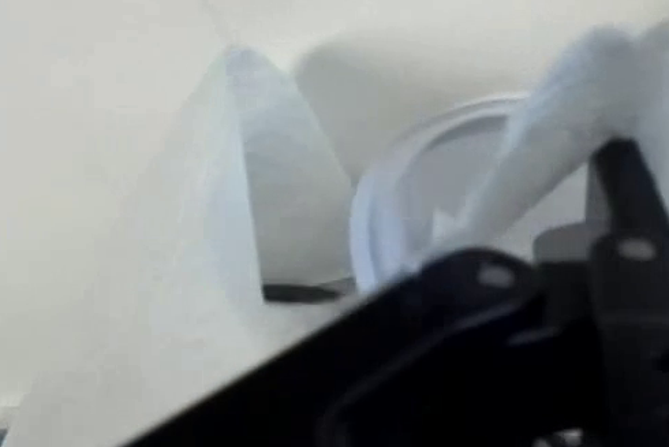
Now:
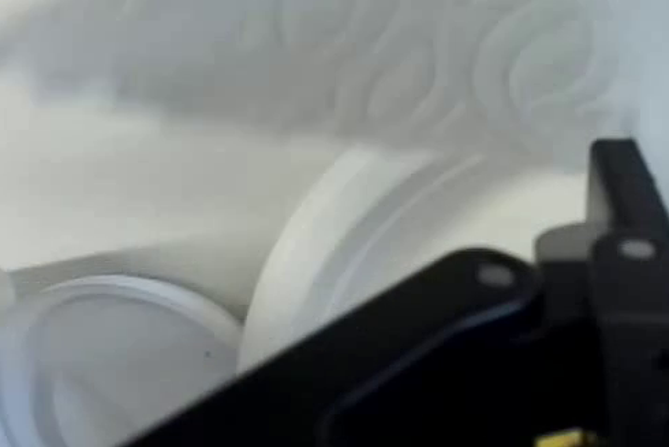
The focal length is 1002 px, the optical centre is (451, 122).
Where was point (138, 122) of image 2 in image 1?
out of view
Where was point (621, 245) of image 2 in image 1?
on the gripper
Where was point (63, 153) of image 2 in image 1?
out of view
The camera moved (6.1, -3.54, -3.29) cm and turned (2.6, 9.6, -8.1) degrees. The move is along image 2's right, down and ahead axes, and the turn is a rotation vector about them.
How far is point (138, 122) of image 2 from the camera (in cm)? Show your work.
In image 1: out of view, so can't triangulate
Depth ≈ 25.7 cm
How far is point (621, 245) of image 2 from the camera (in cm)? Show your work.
In image 1: it moves with the camera, so can't triangulate
Depth ≈ 12.7 cm
